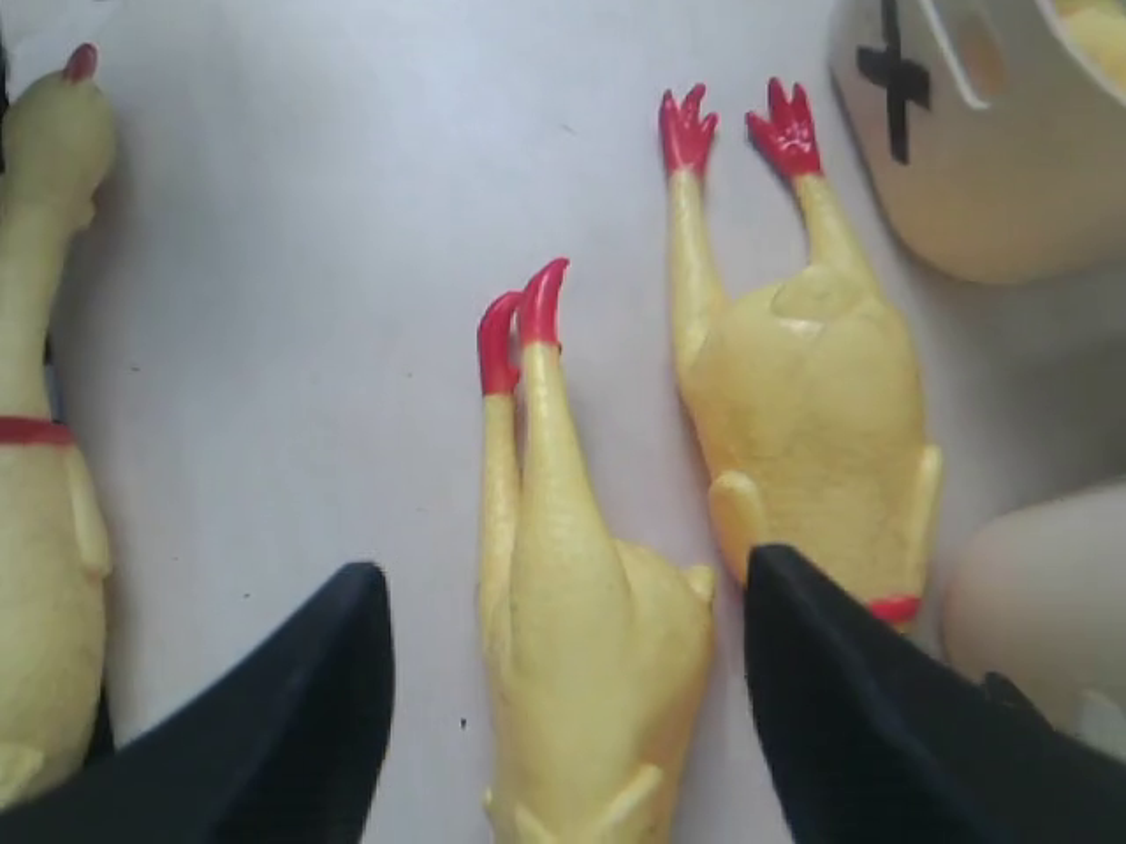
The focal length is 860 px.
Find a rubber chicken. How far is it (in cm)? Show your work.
Location: (796, 373)
Edge pixels: (679, 384), (906, 330)
Span in the image = sqrt((906 - 679)^2 + (384 - 330)^2) = 233 px
True span: about 8.1 cm
Depth = focal length * true span / span in the image = 860 * 8.1 / 233 = 29.9 cm
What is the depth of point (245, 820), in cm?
6.6
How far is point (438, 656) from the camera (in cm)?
32.3
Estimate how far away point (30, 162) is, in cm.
31.7
